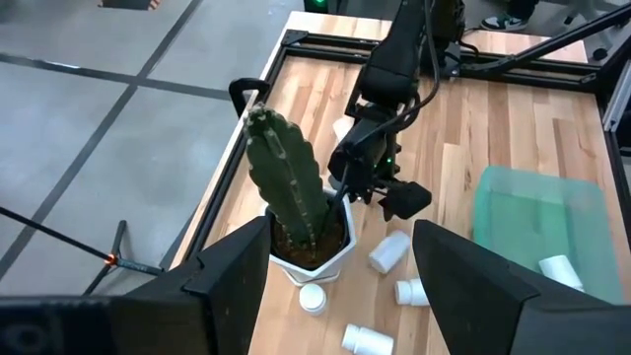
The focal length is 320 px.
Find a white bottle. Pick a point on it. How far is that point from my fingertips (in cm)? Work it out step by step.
Where the fingertips would meet: at (347, 236), depth ~ 11.0 cm
White bottle: at (388, 252), depth ~ 52.6 cm
Forward = object depth - fingertip depth = 52.6 - 11.0 = 41.6 cm
Right of the fingertips ~ 10.7 cm
Down from the fingertips ~ 10.1 cm
Distance = sqrt(forward**2 + right**2 + down**2) = sqrt(41.6**2 + 10.7**2 + 10.1**2) = 44.1 cm
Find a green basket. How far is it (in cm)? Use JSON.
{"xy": [539, 212], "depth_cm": 58.2}
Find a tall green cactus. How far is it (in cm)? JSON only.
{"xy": [283, 164], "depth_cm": 29.9}
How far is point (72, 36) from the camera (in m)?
2.350
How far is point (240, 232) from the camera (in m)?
0.091
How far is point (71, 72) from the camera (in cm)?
215.2
